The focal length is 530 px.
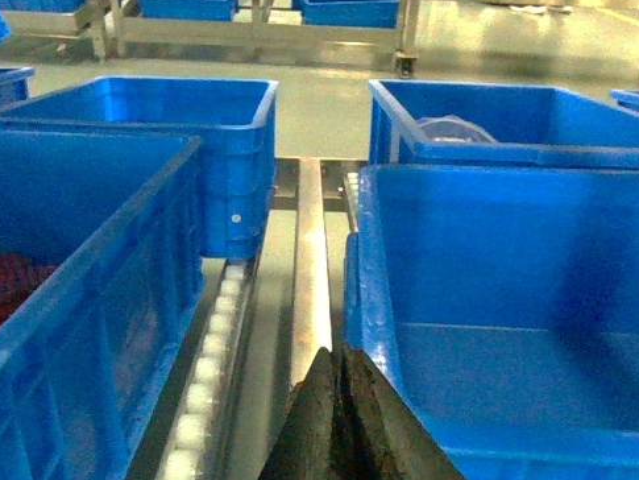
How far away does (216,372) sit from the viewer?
0.460 metres

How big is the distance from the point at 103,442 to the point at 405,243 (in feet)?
1.012

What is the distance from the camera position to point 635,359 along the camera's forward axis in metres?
0.504

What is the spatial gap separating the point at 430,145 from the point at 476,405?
25.7 centimetres

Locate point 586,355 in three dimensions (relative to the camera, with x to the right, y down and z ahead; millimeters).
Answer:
(251, 109, 508)

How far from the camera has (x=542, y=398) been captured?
0.458 meters

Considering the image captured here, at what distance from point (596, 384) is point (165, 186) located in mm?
407

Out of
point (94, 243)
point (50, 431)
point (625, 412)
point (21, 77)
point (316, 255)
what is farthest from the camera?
point (21, 77)

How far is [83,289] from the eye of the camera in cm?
26.7

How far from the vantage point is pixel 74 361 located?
0.262m

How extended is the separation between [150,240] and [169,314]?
0.092 meters

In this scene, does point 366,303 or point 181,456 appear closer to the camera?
point 366,303

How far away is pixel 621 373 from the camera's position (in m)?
0.488

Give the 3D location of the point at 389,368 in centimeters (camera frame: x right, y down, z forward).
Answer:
(2.8, 5.3, 22.0)

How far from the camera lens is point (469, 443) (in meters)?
0.170

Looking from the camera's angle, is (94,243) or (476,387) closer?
(94,243)

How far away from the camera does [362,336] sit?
24.2cm

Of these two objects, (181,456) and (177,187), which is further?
(177,187)

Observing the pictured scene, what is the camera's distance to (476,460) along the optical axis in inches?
6.81

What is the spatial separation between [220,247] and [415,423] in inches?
22.76

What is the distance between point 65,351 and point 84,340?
2.5cm

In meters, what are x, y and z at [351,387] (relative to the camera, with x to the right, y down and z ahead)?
(0.005, 0.024, 0.087)

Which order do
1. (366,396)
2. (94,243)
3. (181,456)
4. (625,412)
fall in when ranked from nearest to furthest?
(366,396)
(94,243)
(181,456)
(625,412)
